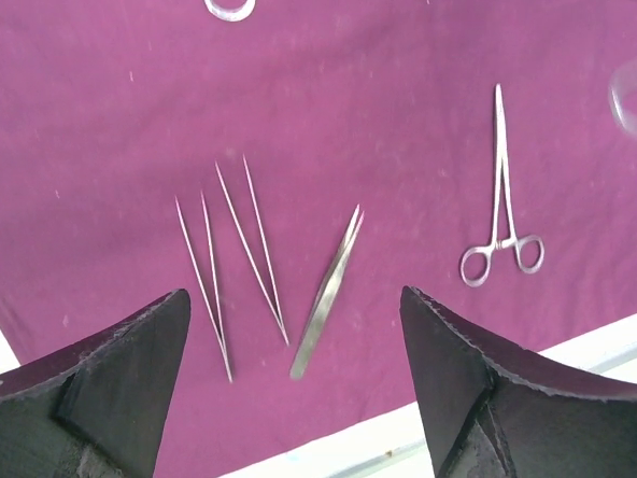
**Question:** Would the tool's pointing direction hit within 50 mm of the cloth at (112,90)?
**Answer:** no

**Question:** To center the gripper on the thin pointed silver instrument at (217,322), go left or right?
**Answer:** left

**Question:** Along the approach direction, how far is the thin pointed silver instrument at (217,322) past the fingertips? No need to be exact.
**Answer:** 0.06 m

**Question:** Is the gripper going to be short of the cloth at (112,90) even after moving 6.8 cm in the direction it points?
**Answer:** yes

